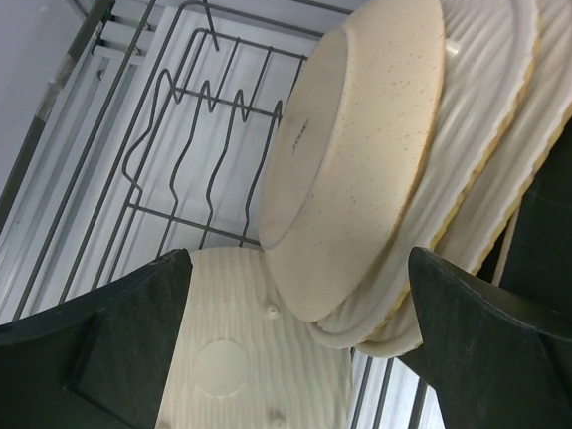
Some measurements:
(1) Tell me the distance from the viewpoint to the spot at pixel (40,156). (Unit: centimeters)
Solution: about 37 cm
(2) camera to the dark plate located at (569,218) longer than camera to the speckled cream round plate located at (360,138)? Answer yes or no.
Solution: no
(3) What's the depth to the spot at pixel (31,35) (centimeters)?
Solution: about 35 cm
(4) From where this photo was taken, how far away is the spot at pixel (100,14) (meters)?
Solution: about 0.26 m
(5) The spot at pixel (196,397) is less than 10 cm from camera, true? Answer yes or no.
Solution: no
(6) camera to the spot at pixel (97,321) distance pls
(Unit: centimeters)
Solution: about 8 cm
